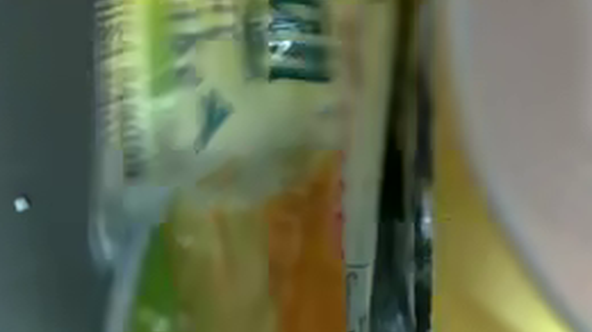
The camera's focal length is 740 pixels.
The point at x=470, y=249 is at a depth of 4.7 in.
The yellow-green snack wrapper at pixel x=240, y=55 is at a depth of 3.9 in.
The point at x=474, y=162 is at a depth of 4.6 in.
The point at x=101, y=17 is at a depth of 5.1 in.
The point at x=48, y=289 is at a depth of 5.1 in.
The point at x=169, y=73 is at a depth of 4.0 in.
